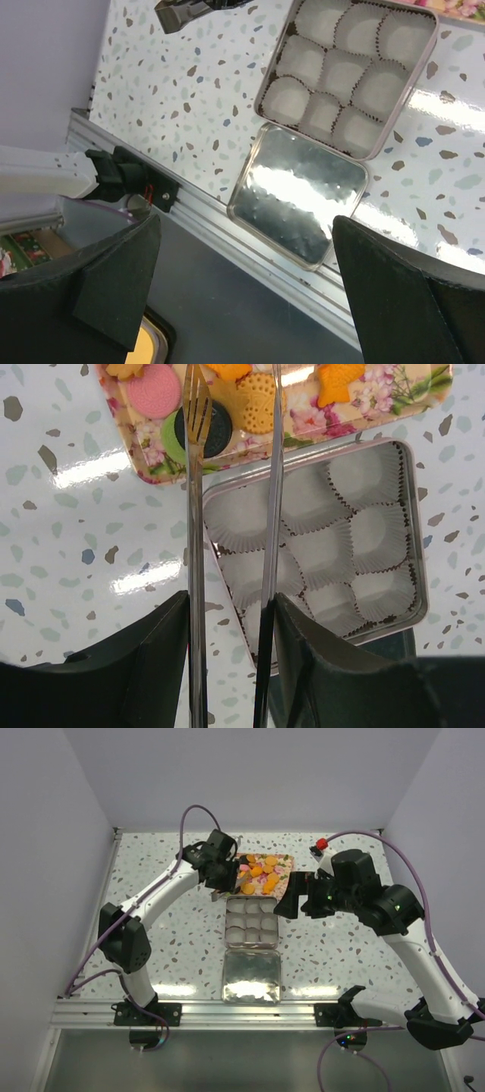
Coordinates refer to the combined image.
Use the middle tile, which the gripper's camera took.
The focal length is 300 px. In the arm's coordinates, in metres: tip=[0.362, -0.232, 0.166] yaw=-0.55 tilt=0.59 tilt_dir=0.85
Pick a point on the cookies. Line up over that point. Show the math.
Cookies: pixel (258, 402)
Going straight down, the gripper lands at: (221, 540)
Error right in the picture ≈ 0.032 m
Error up in the picture ≈ 0.117 m
Picture right, in the arm's axes = (cos(yaw), sin(yaw)) = (cos(-0.55), sin(-0.55)) = (0.853, -0.523)
Picture up, in the arm's axes = (-sin(yaw), cos(yaw)) = (0.523, 0.853)
Move = error right × picture right + error up × picture up = 0.032 × (0.853, -0.523) + 0.117 × (0.523, 0.853) = (0.088, 0.083) m
Goal = tip + move = (0.362, -0.232) + (0.088, 0.083) = (0.450, -0.149) m
Distance to move = √(0.088² + 0.083²) = 0.121 m
Already lined up (within 0.02 m)? 0.121 ≥ 0.02, so no
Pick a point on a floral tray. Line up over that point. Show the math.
Floral tray: pixel (379, 398)
Going straight down, the gripper lands at: (221, 540)
Error right in the picture ≈ 0.149 m
Error up in the picture ≈ 0.126 m
Picture right, in the arm's axes = (cos(yaw), sin(yaw)) = (cos(-0.55), sin(-0.55)) = (0.853, -0.523)
Picture up, in the arm's axes = (-sin(yaw), cos(yaw)) = (0.523, 0.853)
Move = error right × picture right + error up × picture up = 0.149 × (0.853, -0.523) + 0.126 × (0.523, 0.853) = (0.193, 0.030) m
Goal = tip + move = (0.362, -0.232) + (0.193, 0.030) = (0.555, -0.202) m
Distance to move = √(0.193² + 0.030²) = 0.195 m
Already lined up (within 0.02 m)? 0.195 ≥ 0.02, so no
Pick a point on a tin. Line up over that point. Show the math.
Tin: pixel (412, 516)
Going straight down, the gripper lands at: (221, 540)
Error right in the picture ≈ 0.170 m
Error up in the picture ≈ 0.022 m
Picture right, in the arm's axes = (cos(yaw), sin(yaw)) = (cos(-0.55), sin(-0.55)) = (0.853, -0.523)
Picture up, in the arm's axes = (-sin(yaw), cos(yaw)) = (0.523, 0.853)
Move = error right × picture right + error up × picture up = 0.170 × (0.853, -0.523) + 0.022 × (0.523, 0.853) = (0.157, -0.070) m
Goal = tip + move = (0.362, -0.232) + (0.157, -0.070) = (0.519, -0.302) m
Distance to move = √(0.157² + (-0.070)²) = 0.172 m
Already lined up (within 0.02 m)? 0.172 ≥ 0.02, so no
